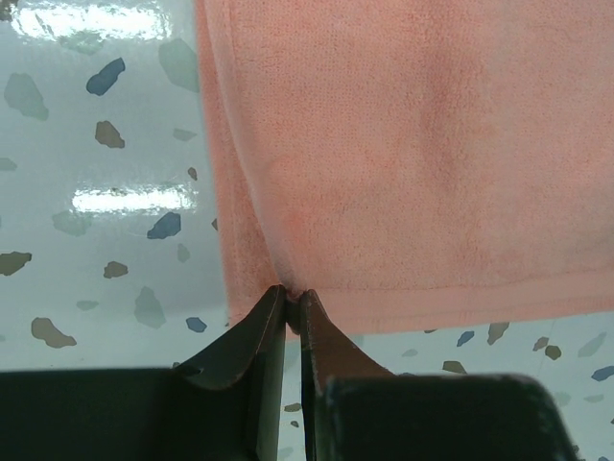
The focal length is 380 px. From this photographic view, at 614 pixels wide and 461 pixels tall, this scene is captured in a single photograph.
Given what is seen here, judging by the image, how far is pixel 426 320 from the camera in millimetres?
190

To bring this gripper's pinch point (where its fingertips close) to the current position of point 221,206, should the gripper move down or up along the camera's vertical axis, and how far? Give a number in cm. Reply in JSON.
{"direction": "up", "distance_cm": 3.5}

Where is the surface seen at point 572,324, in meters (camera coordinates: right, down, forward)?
(0.147, 0.051, 0.210)

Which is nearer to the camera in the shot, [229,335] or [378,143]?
[229,335]

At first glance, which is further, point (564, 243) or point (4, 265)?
point (564, 243)

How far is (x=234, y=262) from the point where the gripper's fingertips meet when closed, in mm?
32

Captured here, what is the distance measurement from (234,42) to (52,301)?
0.129m

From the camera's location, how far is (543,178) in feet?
0.539

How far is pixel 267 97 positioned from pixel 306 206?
0.046m

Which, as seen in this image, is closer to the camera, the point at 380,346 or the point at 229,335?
the point at 229,335

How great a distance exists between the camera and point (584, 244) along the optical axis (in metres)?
0.181

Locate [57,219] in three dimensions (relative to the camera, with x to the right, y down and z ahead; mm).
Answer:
(-100, -6, 144)

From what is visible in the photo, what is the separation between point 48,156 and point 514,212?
0.630 ft

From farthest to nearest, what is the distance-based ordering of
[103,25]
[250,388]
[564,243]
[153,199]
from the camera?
1. [564,243]
2. [153,199]
3. [103,25]
4. [250,388]

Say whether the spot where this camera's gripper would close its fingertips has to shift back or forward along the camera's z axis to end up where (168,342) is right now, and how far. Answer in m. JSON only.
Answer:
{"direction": "forward", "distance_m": 0.025}

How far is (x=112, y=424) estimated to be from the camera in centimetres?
3.0

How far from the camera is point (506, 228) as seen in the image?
0.561 ft

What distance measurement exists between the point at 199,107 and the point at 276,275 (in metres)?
0.077

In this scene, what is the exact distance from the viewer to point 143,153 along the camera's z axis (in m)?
0.140

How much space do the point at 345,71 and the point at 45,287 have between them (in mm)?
149

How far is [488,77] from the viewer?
0.469 feet

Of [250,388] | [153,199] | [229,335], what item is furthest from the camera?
[153,199]

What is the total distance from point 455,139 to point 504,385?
13.4 cm

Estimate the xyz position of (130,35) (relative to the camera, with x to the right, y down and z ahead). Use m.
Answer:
(-0.062, -0.067, 0.125)

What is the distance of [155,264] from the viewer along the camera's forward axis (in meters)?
0.158

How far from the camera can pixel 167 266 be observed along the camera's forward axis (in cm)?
15.9

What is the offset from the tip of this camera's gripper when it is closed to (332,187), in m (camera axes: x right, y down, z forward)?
(0.016, -0.043, 0.007)
